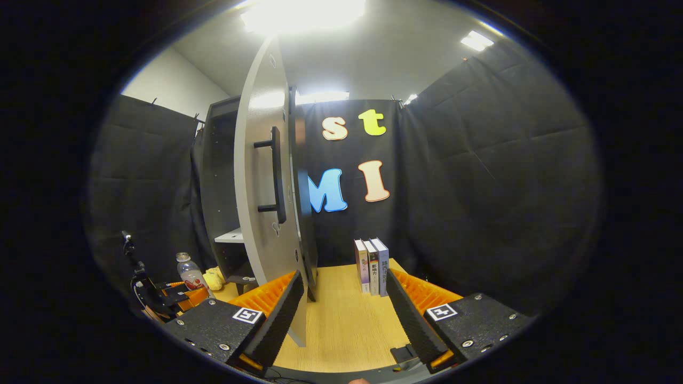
sensor-to-spot at (296, 286) distance - 125 mm
direct distance the spot at (485, 240)–the spot at (357, 110) - 1160 mm
the spot at (485, 240) behind the spot at (459, 303) (depth) - 414 mm
more distant of the spot at (324, 126) / the spot at (261, 266) - The spot at (324, 126)
distance camera to the spot at (391, 165) - 1035 mm
